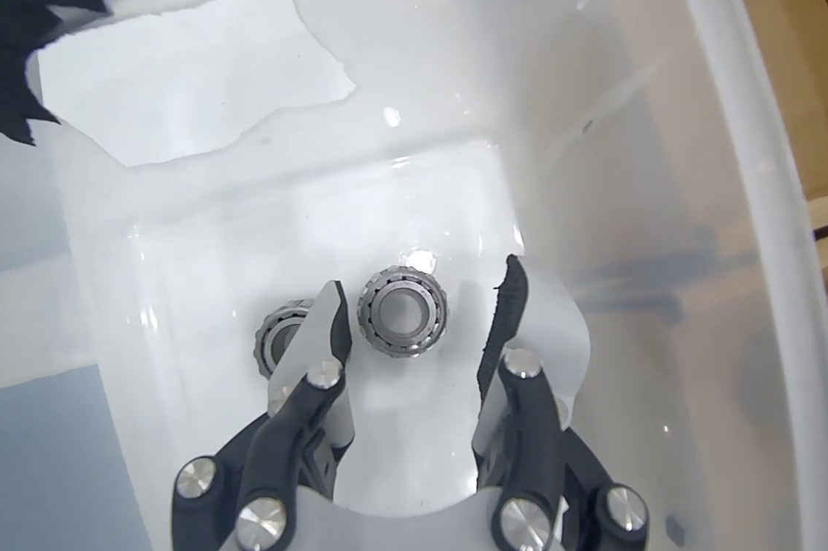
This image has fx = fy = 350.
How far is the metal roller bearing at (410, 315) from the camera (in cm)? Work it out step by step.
Actual size ~ 3.6 cm
Edges: (360, 293), (443, 330)
Size in the image = sqrt((443 - 360)**2 + (330 - 293)**2) = 91 px
Depth = focal length * actual size / size in the image = 350 * 3.6 / 91 = 13.8 cm
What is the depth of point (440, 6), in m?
0.083
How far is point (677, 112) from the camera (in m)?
0.071
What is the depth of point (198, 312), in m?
0.153
